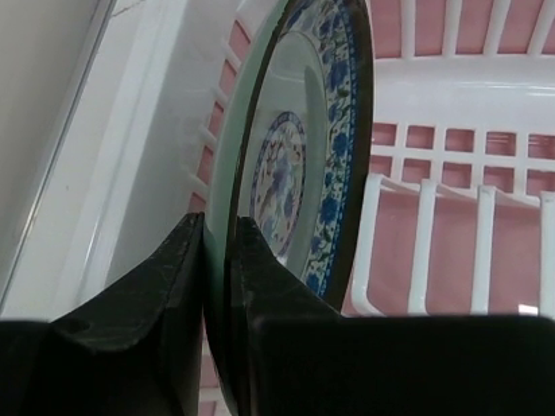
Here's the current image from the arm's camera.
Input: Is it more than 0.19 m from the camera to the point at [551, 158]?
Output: Yes.
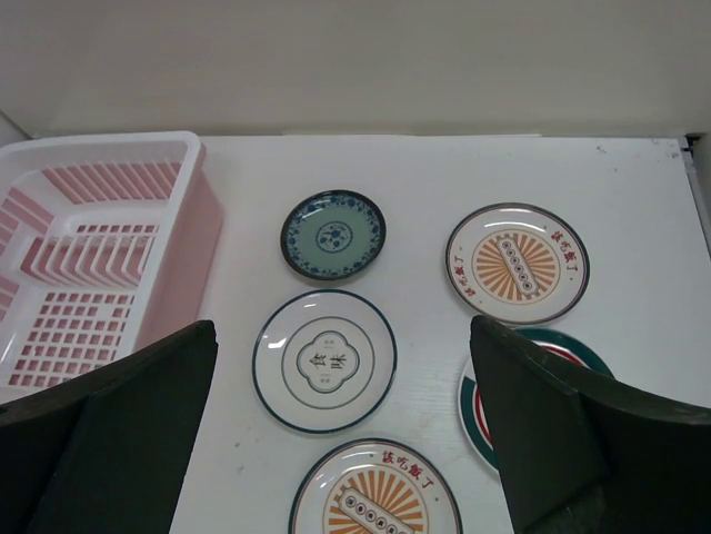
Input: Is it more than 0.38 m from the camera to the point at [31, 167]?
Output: Yes.
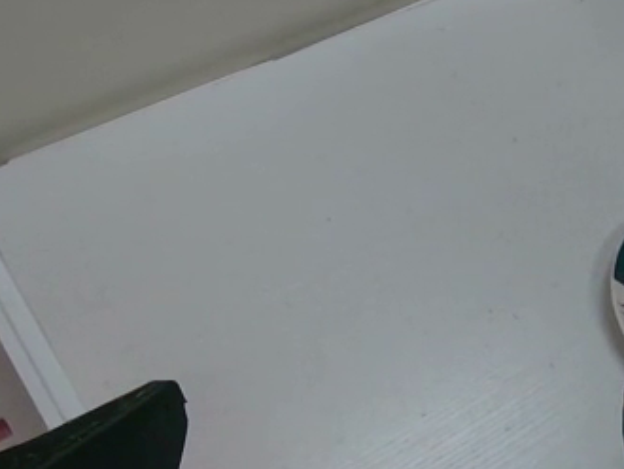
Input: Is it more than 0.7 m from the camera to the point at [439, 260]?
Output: No.
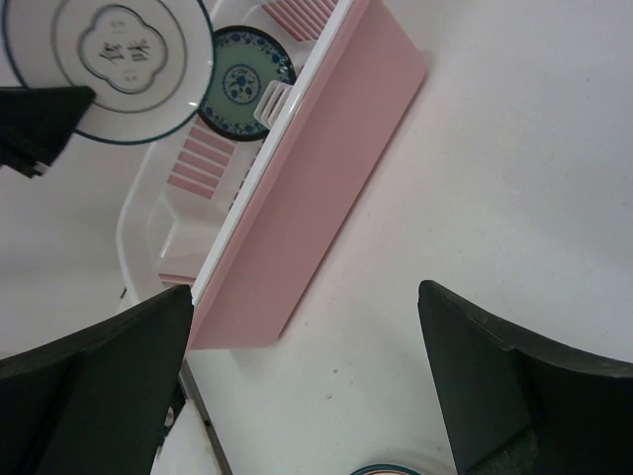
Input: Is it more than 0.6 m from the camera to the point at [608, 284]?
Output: No.
